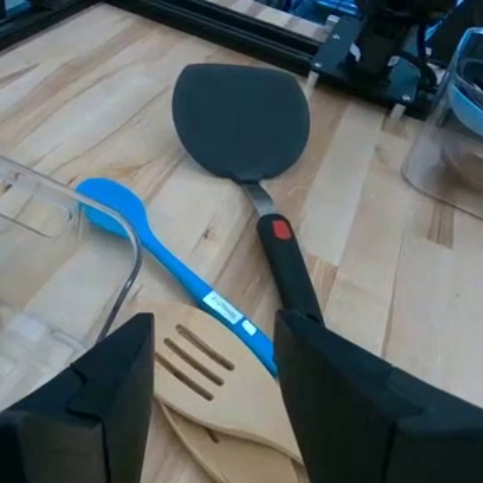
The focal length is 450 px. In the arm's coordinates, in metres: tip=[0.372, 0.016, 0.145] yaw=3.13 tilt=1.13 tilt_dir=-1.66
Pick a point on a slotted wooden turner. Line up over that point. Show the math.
Slotted wooden turner: pixel (203, 375)
Going straight down, the gripper lands: below the image
Offset right in the image ≈ 0.027 m
Offset up in the image ≈ 0.066 m
Image right, in the arm's axes = (cos(yaw), sin(yaw)) = (cos(3.13), sin(3.13)) = (-1.000, 0.012)
Image up, in the arm's axes = (-sin(yaw), cos(yaw)) = (-0.012, -1.000)
Move = offset right · image right + offset up · image up = 0.027 · (-1.000, 0.012) + 0.066 · (-0.012, -1.000) = (-0.028, -0.066) m
New position = tip + move = (0.372, 0.016) + (-0.028, -0.066) = (0.344, -0.050) m
Length of the move = √((-0.028)² + (-0.066)²) = 0.072 m
Lined up before the move (within 0.02 m)? 0.072 ≥ 0.02, so no
